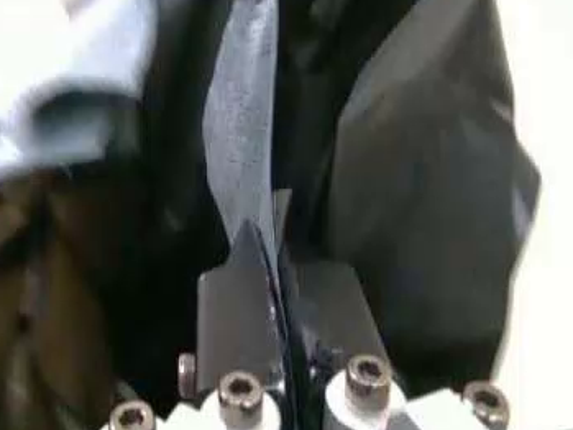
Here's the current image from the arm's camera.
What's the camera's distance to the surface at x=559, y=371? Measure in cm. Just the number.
33.7

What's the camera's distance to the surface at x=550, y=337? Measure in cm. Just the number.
33.5

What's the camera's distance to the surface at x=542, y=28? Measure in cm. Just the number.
29.6

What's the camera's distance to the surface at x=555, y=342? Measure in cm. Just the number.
33.4

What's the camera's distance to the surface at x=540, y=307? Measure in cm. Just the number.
33.3

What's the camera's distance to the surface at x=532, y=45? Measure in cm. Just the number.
29.9

